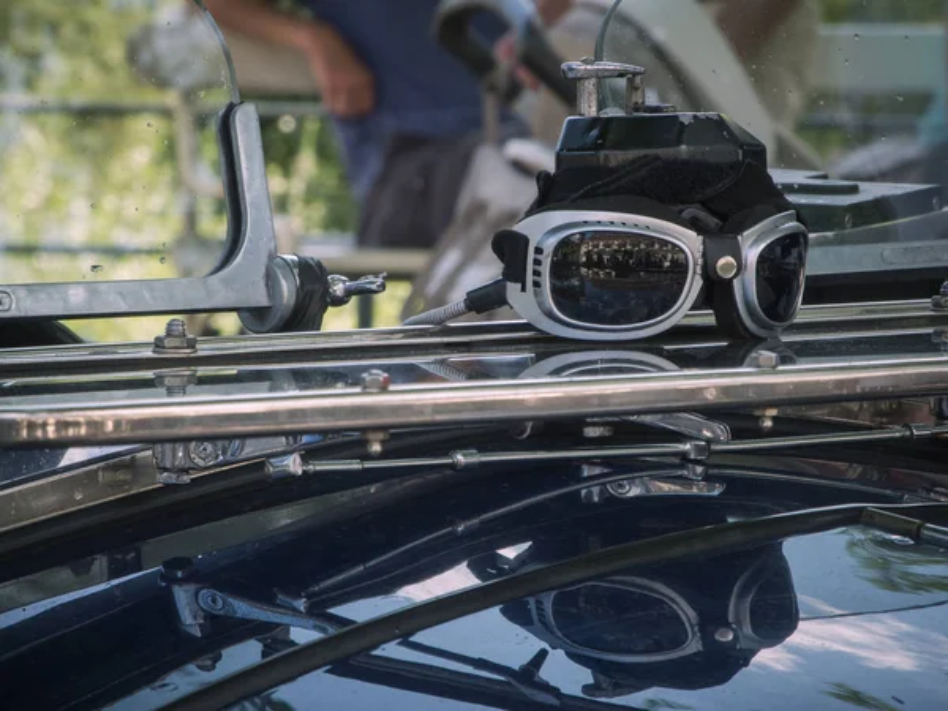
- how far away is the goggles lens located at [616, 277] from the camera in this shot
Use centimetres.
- 112.2 cm
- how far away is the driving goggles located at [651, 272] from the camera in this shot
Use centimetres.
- 112.3 cm
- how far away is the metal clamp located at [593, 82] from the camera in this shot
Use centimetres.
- 122.1 cm
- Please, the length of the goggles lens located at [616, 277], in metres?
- 0.067 m
